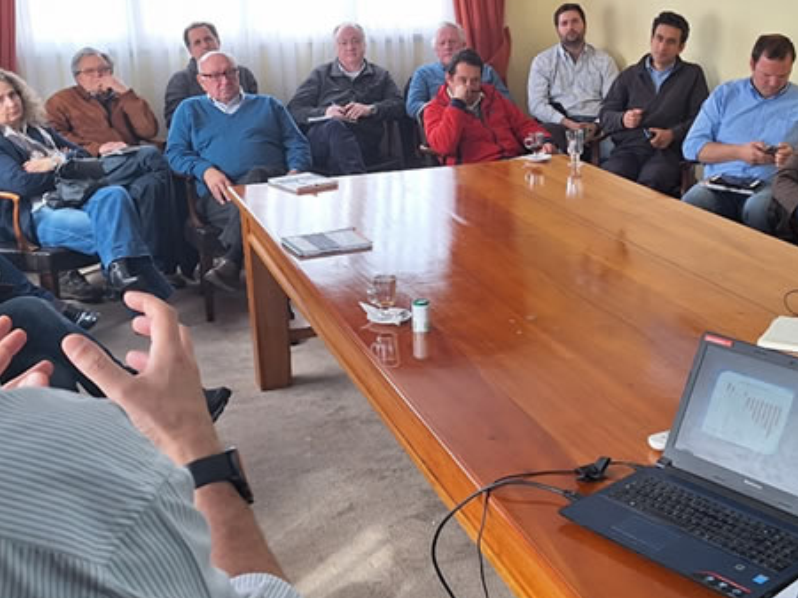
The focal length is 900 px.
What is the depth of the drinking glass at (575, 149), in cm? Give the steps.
Edges: (574, 129), (574, 174)
Actual span ~ 16.1 cm
Span in the image = 174 - 129 = 45 px
Depth = focal length * actual span / span in the image = 900 * 16.1 / 45 = 322.0 cm
